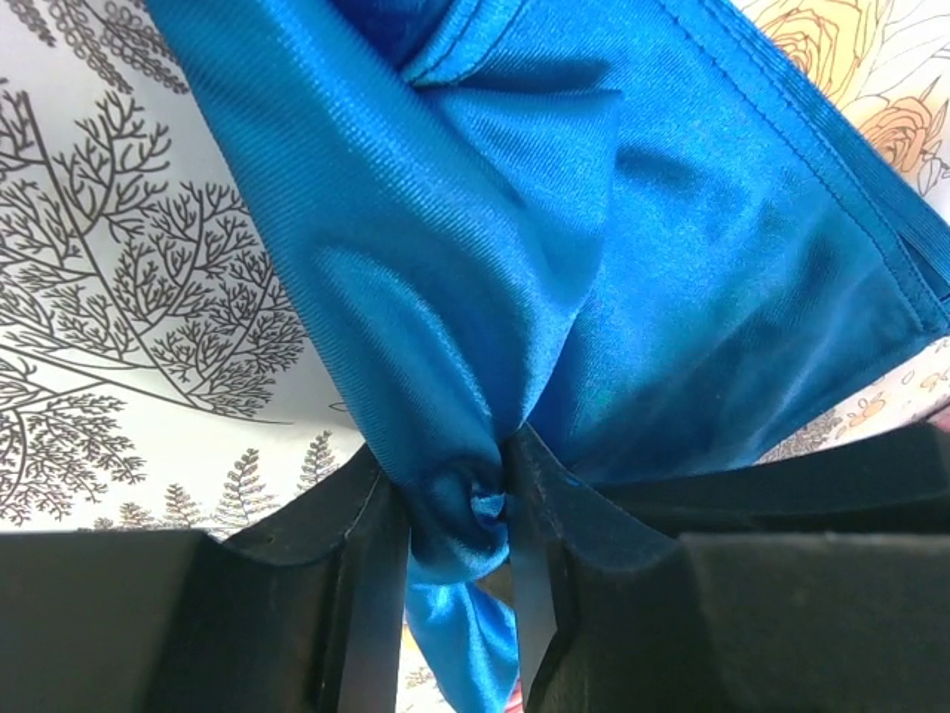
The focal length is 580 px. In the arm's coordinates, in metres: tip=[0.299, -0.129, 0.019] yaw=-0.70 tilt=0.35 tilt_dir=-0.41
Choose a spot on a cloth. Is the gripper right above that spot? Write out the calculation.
Cloth: at (506, 241)
Where the gripper would land: (457, 432)
Offset right in the image ~ 0.007 m
Offset up in the image ~ 0.060 m
Image right, in the arm's axes = (cos(yaw), sin(yaw)) = (cos(-0.70), sin(-0.70)) = (0.765, -0.644)
Image up, in the arm's axes = (-sin(yaw), cos(yaw)) = (0.644, 0.765)
Move = offset right * image right + offset up * image up = 0.007 * (0.765, -0.644) + 0.060 * (0.644, 0.765) = (0.044, 0.041) m
Goal = tip + move = (0.299, -0.129) + (0.044, 0.041) = (0.343, -0.088) m
Distance to move = sqrt(0.044**2 + 0.041**2) = 0.060 m
Lined up (within 0.02 m)? 0.060 >= 0.02, so no
